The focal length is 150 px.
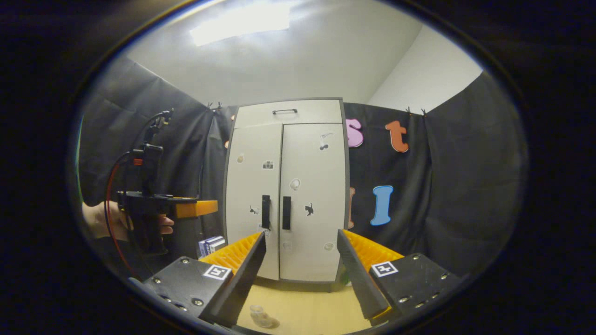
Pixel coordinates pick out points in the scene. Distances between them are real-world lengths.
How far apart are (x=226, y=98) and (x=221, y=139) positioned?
1961 millimetres

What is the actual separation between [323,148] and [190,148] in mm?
879

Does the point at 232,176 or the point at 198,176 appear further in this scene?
the point at 198,176

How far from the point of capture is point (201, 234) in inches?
32.09

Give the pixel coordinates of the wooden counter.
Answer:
(302, 302)

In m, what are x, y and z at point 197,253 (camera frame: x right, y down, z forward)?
(-0.724, 0.674, 0.726)

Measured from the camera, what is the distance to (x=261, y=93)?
2.299 metres

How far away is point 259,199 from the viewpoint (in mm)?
579

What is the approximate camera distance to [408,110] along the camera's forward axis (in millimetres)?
1009

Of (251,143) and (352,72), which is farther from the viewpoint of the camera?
(352,72)

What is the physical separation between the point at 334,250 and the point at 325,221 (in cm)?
15.2

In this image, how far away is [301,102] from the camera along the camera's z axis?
0.650m

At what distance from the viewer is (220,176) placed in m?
0.968

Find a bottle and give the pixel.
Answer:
[261, 318]

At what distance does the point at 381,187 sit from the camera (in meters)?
0.893

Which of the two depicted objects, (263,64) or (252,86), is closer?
(263,64)

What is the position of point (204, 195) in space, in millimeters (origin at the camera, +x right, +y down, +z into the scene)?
(-671, 201, 902)

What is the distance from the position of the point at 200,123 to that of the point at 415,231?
1.885 m

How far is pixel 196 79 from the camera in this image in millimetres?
1569
